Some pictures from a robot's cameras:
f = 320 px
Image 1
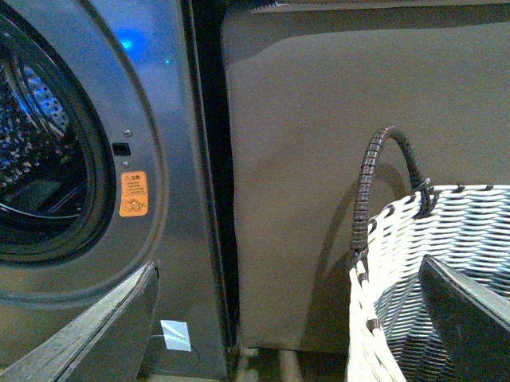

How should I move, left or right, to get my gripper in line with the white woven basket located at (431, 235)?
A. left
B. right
B
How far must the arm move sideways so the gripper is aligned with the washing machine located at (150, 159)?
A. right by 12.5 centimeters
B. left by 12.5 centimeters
B
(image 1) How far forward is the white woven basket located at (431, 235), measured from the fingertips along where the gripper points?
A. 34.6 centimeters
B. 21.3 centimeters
B
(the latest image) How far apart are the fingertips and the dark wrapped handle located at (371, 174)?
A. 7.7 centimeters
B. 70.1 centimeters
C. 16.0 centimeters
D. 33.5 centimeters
C
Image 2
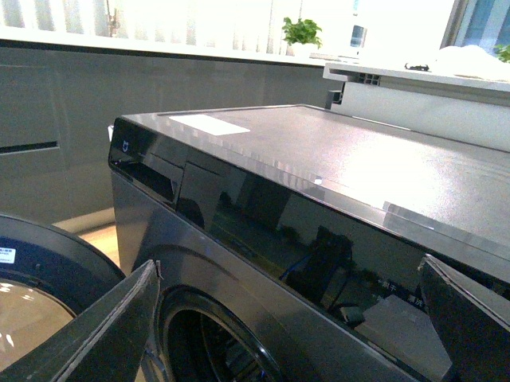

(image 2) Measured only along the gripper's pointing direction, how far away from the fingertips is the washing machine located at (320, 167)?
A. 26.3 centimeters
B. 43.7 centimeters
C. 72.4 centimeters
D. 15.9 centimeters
A
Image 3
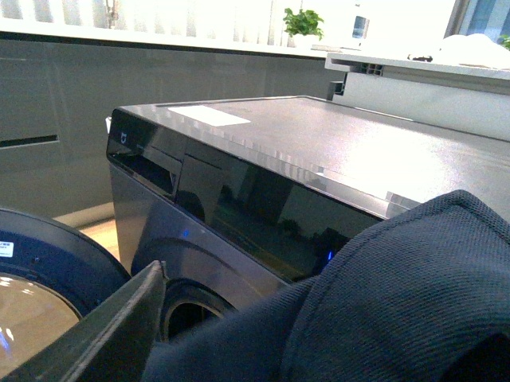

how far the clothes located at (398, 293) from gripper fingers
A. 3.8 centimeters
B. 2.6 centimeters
A
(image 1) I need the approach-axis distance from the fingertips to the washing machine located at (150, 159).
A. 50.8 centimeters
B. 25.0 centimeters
B
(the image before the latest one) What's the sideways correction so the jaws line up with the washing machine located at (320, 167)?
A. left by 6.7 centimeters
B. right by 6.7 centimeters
B
